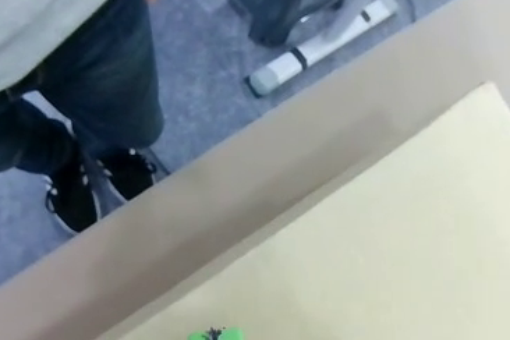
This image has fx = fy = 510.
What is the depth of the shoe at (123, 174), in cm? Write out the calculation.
True size ≈ 10.9 cm
Endpoints: (108, 182), (150, 162)
Size in the image = √((150 − 108)² + (182 − 162)²) = 47 px
Distance = focal length × true size ÷ size in the image = 510 × 10.9 ÷ 47 = 118.3 cm
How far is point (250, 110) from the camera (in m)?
1.27
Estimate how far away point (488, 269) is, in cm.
18.2
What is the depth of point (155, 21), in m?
1.26
